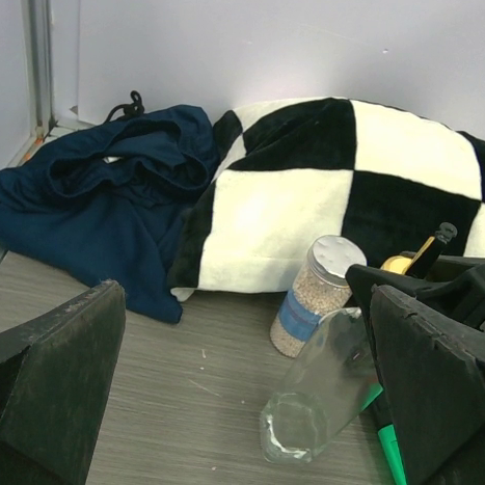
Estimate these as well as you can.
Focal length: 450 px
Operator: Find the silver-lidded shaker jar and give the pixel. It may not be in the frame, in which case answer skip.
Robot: <318, 295>
